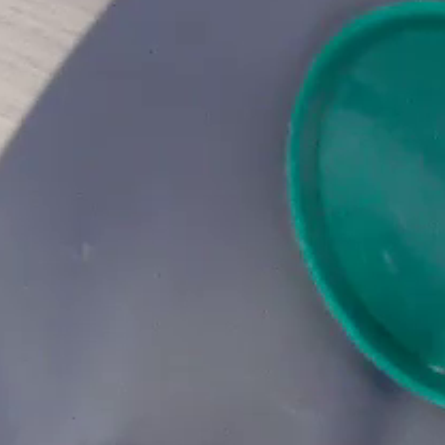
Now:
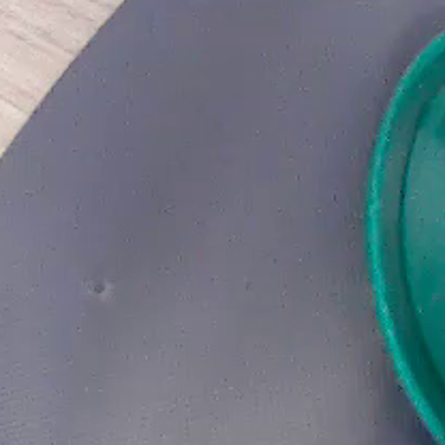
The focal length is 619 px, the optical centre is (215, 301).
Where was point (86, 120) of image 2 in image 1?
[64, 124]
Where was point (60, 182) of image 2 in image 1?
[47, 173]
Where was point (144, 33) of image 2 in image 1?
[106, 53]
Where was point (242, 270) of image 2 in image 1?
[192, 229]
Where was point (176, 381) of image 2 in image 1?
[145, 321]
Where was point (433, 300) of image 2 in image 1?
[352, 241]
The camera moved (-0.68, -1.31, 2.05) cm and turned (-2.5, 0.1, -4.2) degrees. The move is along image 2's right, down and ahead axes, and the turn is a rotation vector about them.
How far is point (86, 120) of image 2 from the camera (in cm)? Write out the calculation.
Match in image 1: (64, 124)
Lens distortion: too large to triangulate
Estimated depth ≈ 8.5 cm
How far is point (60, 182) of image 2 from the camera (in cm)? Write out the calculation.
Match in image 1: (47, 173)
Lens distortion: too large to triangulate
Estimated depth ≈ 8.4 cm
